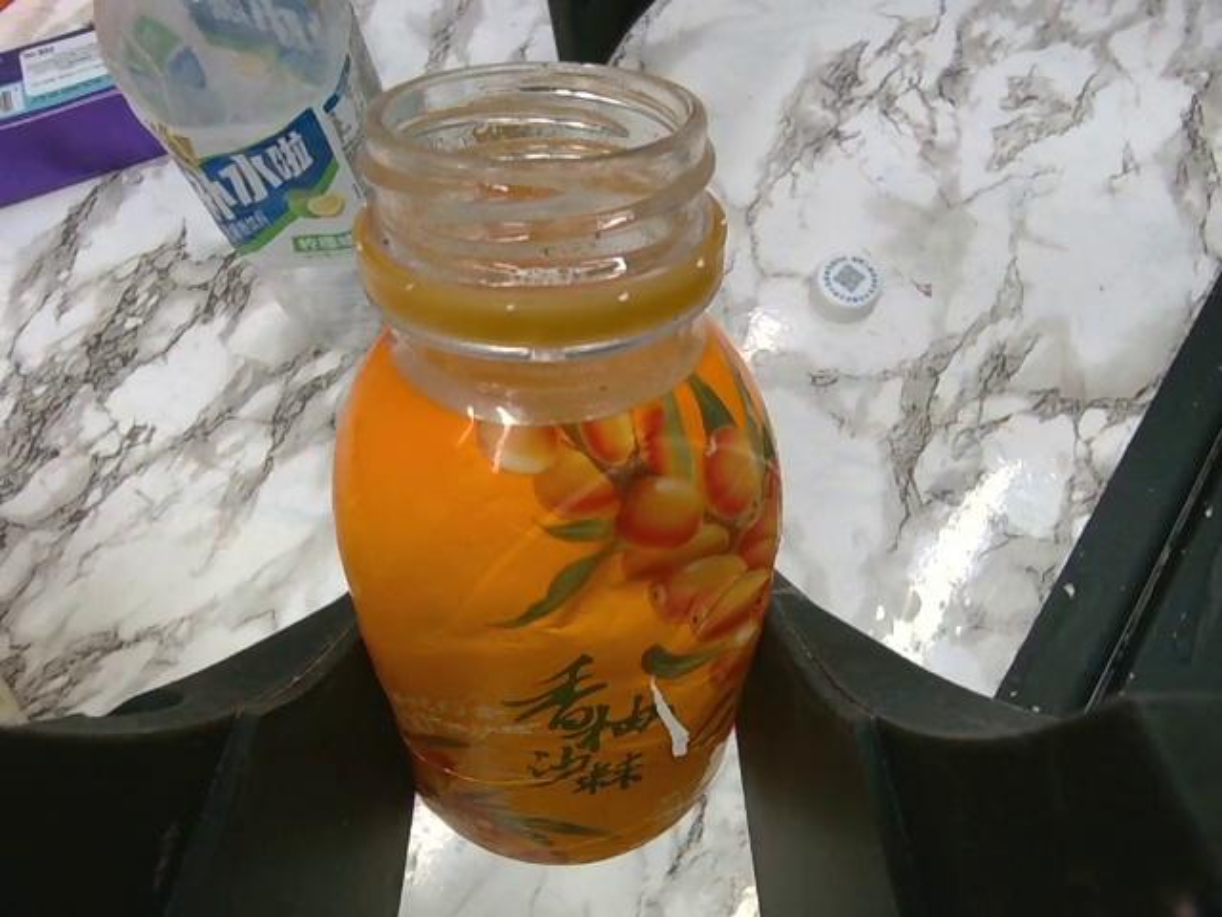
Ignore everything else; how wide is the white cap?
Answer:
2.9 cm.
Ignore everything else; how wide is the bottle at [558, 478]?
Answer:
5.3 cm.
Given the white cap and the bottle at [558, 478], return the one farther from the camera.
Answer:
The white cap.
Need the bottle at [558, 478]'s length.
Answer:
11.3 cm.
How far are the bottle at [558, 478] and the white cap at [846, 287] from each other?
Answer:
29.0 cm.
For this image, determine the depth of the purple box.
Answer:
34.8 cm.
